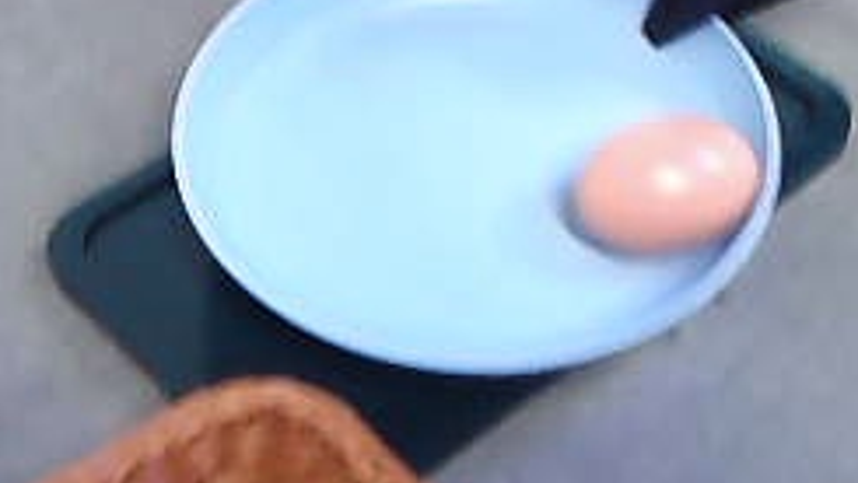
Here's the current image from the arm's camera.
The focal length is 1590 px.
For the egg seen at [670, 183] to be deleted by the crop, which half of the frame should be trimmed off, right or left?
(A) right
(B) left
A

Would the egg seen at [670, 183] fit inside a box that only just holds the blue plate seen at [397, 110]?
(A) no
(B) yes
B

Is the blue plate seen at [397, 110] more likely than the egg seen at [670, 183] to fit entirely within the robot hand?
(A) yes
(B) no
B

